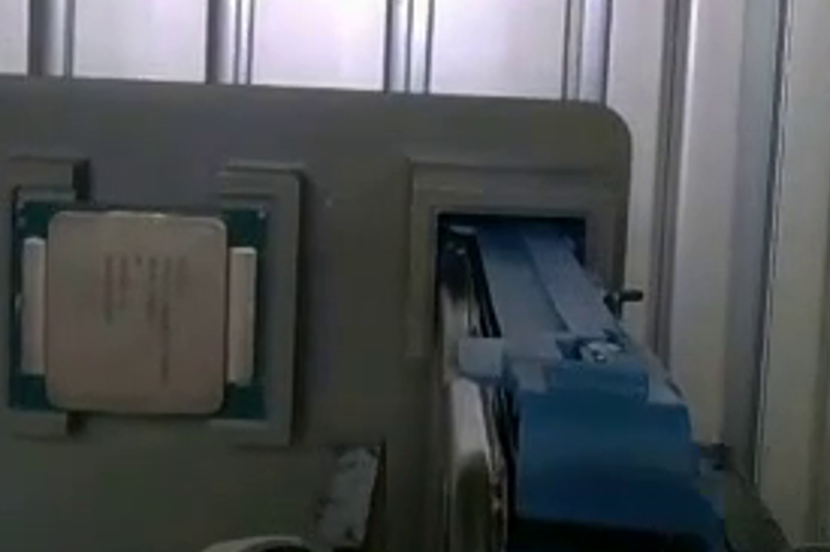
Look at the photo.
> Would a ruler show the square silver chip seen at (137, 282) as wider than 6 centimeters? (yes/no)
No
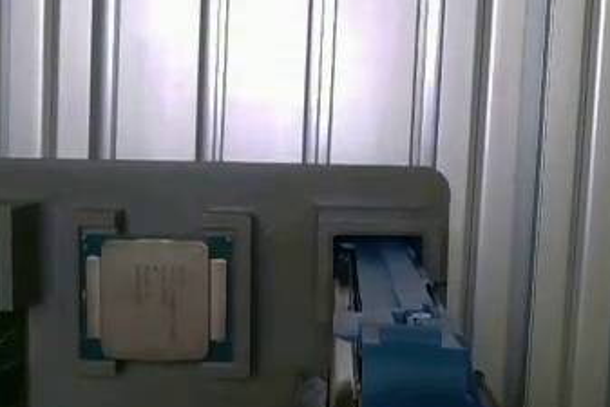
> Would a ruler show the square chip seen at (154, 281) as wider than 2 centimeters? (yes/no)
Yes
